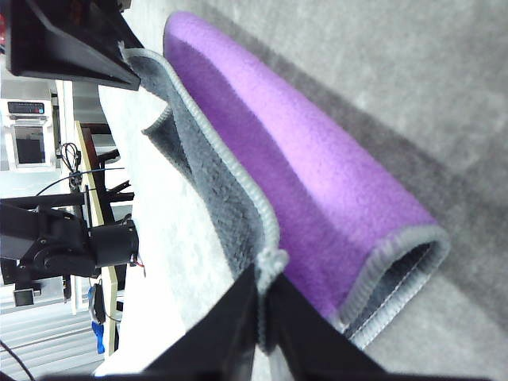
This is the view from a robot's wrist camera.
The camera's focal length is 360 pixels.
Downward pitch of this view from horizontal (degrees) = 29
